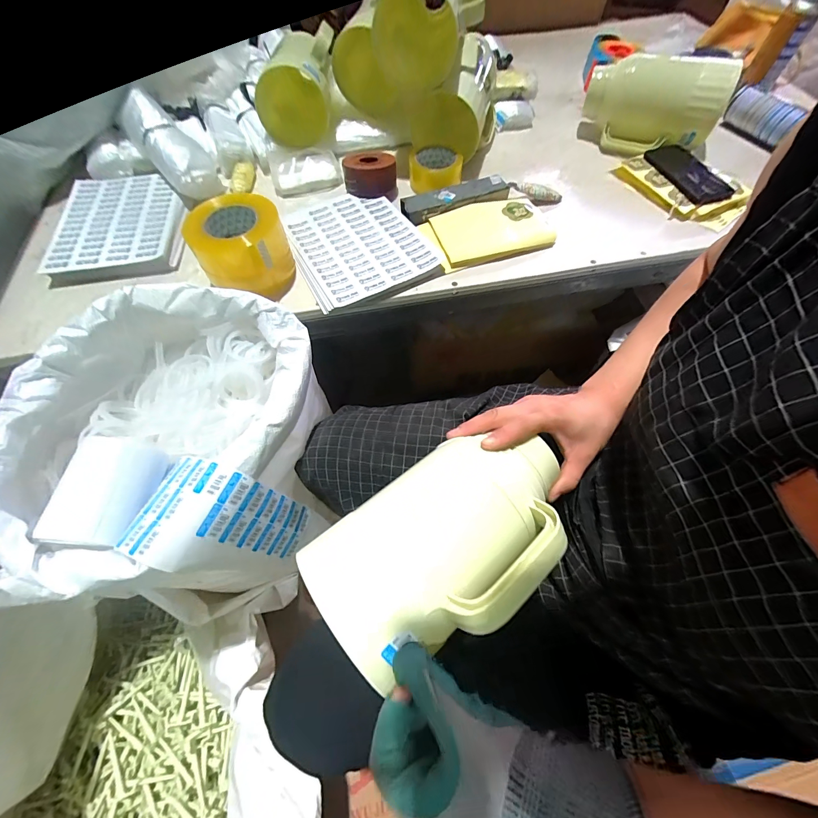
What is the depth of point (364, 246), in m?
0.609
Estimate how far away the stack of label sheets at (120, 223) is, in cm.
66.8
